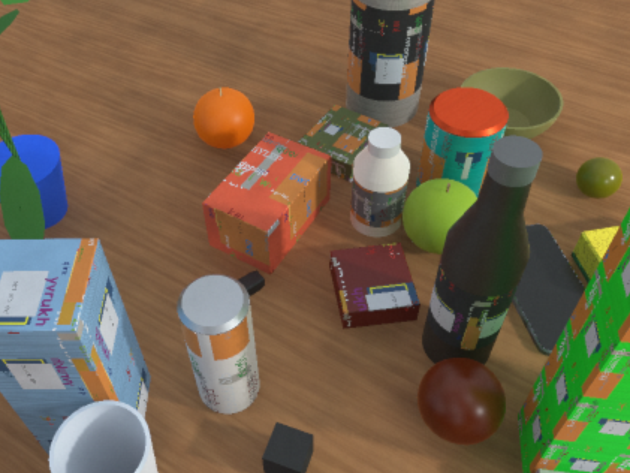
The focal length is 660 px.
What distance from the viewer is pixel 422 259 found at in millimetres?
666

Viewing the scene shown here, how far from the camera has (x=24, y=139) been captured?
0.67 metres

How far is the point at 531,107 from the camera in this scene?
0.80 m

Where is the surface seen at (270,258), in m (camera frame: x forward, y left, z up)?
(0.632, 0.044, -0.021)

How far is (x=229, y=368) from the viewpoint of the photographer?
49.5 centimetres

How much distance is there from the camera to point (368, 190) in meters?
0.64

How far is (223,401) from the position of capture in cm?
53.4

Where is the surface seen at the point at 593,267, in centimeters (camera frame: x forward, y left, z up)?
(63.5, -25.5, -2.8)

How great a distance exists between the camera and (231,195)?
632 millimetres

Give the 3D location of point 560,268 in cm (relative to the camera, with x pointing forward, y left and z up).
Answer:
(65.0, -23.1, -3.0)

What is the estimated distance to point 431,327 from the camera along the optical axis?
1.856ft

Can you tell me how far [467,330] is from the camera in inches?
21.00

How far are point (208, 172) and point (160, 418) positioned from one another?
300mm
